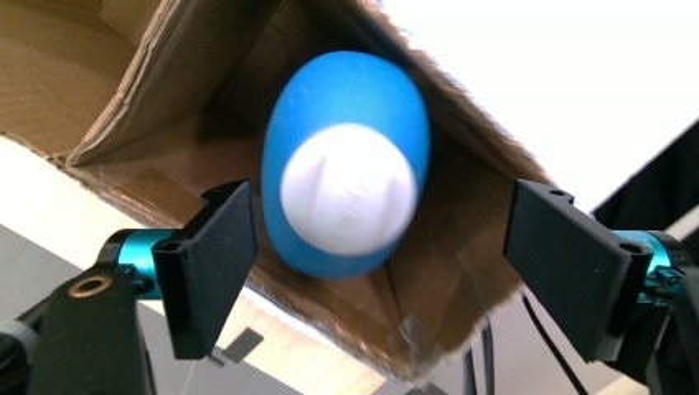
What's the depth of the spot at (539, 122) in this frame?
A. 783 millimeters B. 465 millimeters C. 277 millimeters

C. 277 millimeters

Depth of the spot at (638, 38) from the viewer?
A. 1017 millimeters B. 512 millimeters C. 130 millimeters D. 258 millimeters

D. 258 millimeters

From the camera, how far is the spot at (600, 209)?
A. 245 millimeters B. 364 millimeters

B. 364 millimeters

